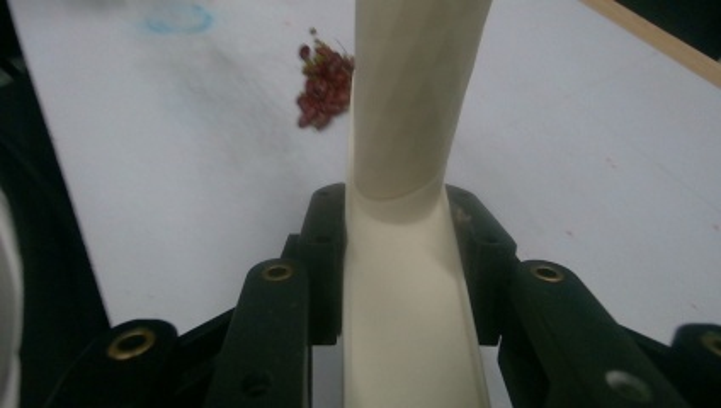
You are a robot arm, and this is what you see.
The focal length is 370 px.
Say which is more distant from the camera: the brush at column 398, row 279 or the crumbs at column 325, row 77.
the crumbs
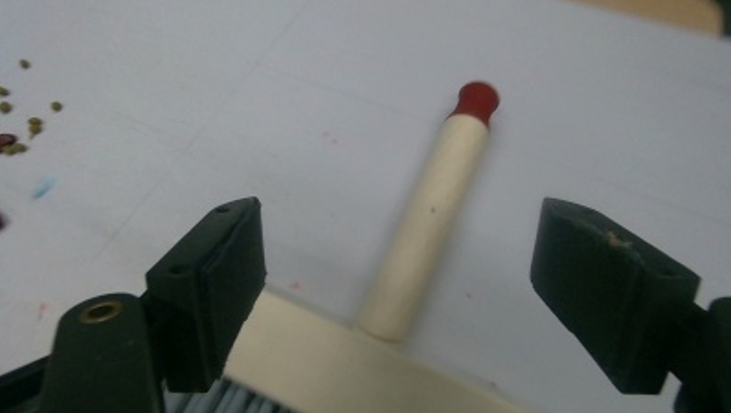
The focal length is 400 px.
Say which is more distant from the camera: pixel column 458, row 391 or the cream handle at column 427, row 219.
the cream handle at column 427, row 219
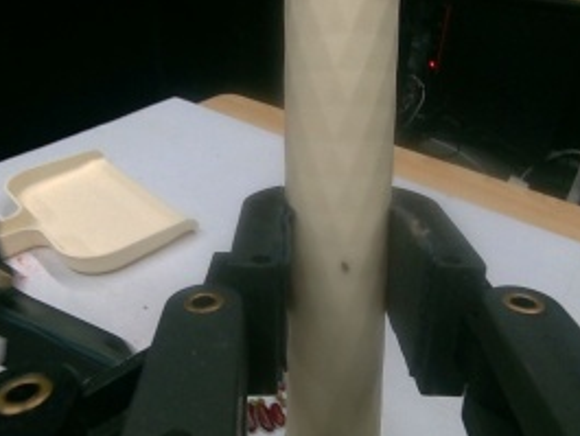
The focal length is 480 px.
Say which is more distant from the camera: the dustpan at column 90, row 213 or the handle at column 338, row 224.
the dustpan
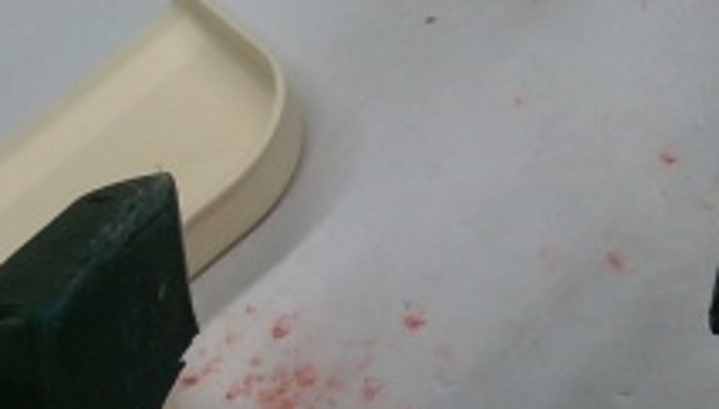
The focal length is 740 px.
Say which is more distant from the camera: pixel column 332, row 163 or the cream dustpan at column 119, row 147.
the cream dustpan at column 119, row 147
